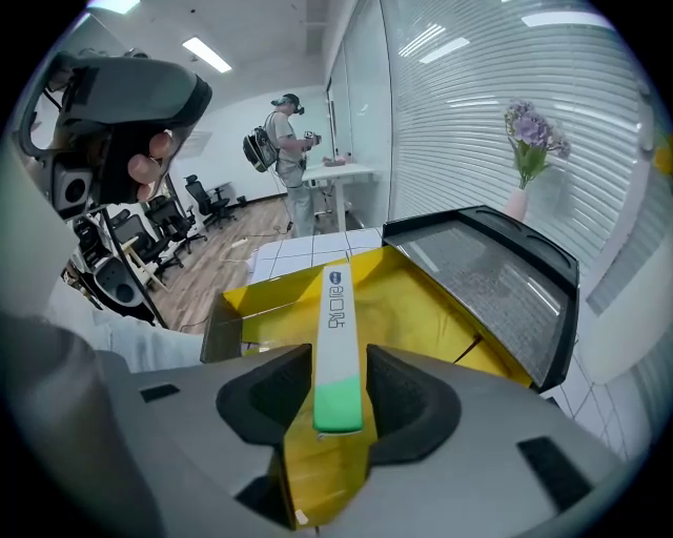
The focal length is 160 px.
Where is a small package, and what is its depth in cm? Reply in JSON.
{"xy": [339, 347], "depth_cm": 8.0}
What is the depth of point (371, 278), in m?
0.205
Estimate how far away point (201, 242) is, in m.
2.184
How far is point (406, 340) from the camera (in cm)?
14.3
